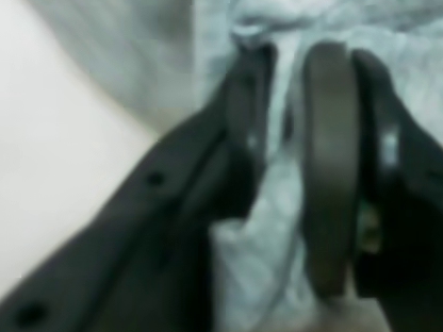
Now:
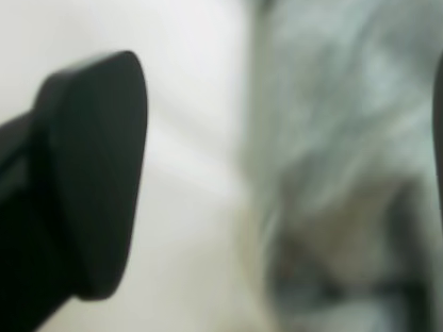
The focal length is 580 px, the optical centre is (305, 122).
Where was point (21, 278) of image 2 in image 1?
on the gripper
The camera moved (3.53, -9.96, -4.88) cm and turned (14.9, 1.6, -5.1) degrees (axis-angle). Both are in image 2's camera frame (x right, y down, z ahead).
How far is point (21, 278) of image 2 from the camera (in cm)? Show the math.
Same point in image 1: it moves with the camera, so can't triangulate
Depth by eye ≈ 7.8 cm
